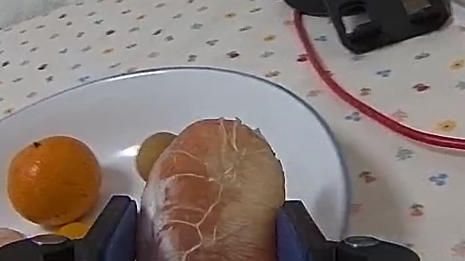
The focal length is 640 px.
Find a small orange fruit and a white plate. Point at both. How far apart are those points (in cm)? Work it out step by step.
Small orange fruit: pixel (51, 175), depth ≈ 26.6 cm
White plate: pixel (113, 114), depth ≈ 30.4 cm
Gap across the image ≈ 3.2 cm
Depth gap = 30.4 - 26.6 = 3.8 cm
Straight-line distance = √(gap across the image² + depth gap²) = √(3.2² + 3.8²) = 5.0 cm
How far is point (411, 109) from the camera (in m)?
0.284
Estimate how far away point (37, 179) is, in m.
0.265
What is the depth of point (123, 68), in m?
0.405
